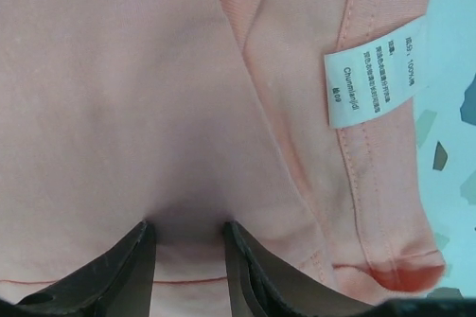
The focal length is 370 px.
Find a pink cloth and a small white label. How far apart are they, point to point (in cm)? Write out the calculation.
Pink cloth: pixel (74, 96), depth ≈ 11.8 cm
Small white label: pixel (372, 77), depth ≈ 12.0 cm
Difference in the image plane ≈ 9.6 cm
Depth difference = 12.0 − 11.8 = 0.2 cm
Total distance = √(difference in the image plane² + depth difference²) = √(9.6² + 0.2²) = 9.6 cm
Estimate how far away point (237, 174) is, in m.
0.133
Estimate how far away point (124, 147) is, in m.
0.127
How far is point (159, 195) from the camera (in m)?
0.137
